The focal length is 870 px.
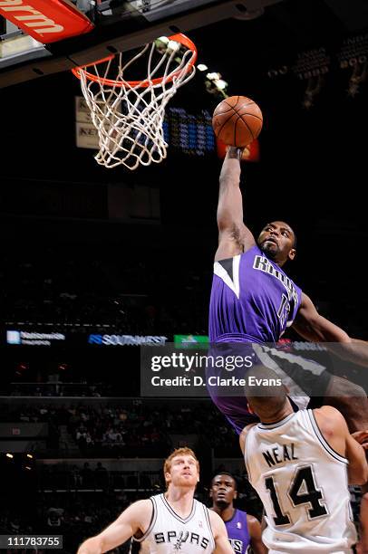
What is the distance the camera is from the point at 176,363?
12.1 metres

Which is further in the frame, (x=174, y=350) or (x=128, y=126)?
(x=174, y=350)

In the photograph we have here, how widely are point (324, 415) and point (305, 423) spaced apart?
0.09 m

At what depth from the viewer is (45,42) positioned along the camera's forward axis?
4.84 meters

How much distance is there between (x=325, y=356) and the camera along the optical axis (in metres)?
5.46

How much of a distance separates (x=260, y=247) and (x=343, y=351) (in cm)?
75

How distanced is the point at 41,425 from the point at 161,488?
2.57 m

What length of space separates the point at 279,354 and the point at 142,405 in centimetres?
1233

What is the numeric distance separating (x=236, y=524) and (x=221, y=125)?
371 cm

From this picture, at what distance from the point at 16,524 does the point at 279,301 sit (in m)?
10.3

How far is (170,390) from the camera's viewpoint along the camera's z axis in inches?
696

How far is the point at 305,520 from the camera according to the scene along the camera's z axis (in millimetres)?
3549

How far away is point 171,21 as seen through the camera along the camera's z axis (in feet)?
15.0

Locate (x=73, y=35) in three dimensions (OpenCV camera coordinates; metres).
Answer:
(-0.61, -1.33, 4.80)

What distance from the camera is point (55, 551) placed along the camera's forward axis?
12742mm

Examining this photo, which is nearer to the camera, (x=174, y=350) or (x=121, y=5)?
(x=121, y=5)

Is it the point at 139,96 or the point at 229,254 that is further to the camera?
the point at 139,96

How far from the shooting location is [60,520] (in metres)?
13.8

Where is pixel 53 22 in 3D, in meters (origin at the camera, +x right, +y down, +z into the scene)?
(-0.70, -1.37, 4.68)

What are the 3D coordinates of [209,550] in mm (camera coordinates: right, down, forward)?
(169, 1794, 5699)

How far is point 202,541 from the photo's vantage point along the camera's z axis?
5.68 m

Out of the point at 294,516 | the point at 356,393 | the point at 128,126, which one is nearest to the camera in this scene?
the point at 294,516

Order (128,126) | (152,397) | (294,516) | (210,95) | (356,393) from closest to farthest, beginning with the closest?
(294,516), (356,393), (128,126), (210,95), (152,397)
